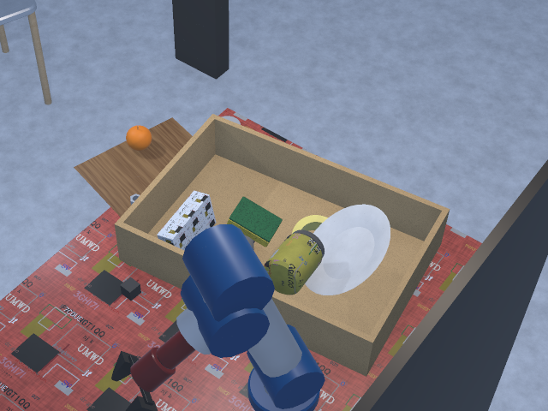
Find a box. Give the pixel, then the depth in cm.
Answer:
(188, 220), 206.7 cm

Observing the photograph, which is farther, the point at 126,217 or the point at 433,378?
the point at 126,217

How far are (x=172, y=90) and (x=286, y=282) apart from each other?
2014mm

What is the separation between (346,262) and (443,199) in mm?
1544

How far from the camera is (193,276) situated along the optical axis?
1517 mm

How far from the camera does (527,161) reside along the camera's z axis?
3.589 meters

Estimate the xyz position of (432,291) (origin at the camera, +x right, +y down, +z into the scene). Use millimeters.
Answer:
(344, 187, 2075)

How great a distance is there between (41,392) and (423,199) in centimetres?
89.6

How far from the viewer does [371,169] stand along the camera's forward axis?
11.591 feet

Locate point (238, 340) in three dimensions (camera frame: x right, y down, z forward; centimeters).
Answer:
(-5.7, 21.8, 154.7)

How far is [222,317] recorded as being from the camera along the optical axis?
4.913 feet

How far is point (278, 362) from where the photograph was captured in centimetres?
171.6

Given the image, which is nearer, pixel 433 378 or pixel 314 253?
pixel 433 378

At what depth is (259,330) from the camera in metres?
1.556

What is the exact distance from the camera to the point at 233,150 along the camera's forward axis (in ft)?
7.507

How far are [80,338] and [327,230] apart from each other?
0.565 metres

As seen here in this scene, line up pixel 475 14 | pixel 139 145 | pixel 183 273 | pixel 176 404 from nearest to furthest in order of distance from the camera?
pixel 176 404
pixel 183 273
pixel 139 145
pixel 475 14

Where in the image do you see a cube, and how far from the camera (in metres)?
(130, 288), 2.017 metres

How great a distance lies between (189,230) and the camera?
2080mm
